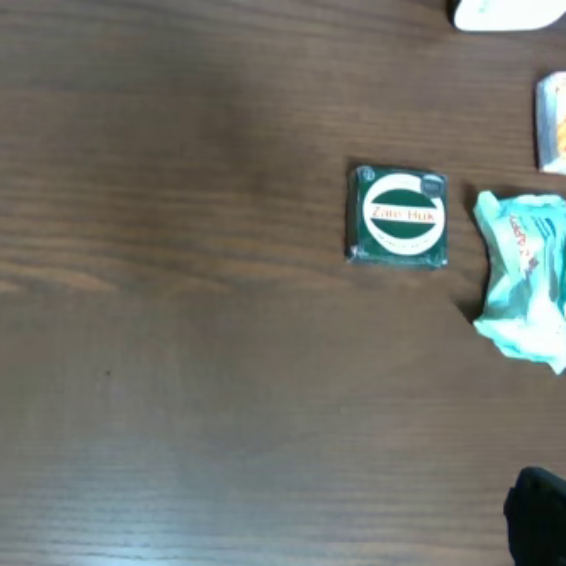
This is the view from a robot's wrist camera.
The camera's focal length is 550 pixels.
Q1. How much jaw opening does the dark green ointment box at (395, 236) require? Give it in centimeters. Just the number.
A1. 6.5

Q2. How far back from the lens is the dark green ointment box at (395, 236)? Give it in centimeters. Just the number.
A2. 36.5

